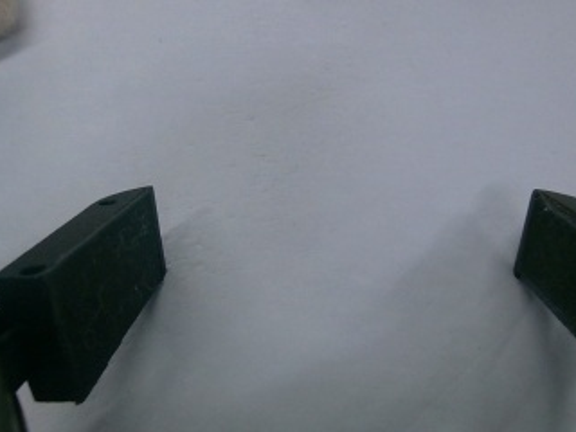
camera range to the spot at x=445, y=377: 9 cm
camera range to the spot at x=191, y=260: 10 cm
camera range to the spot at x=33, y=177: 11 cm
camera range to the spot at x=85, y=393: 6 cm
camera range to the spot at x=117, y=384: 9 cm
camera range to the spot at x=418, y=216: 10 cm
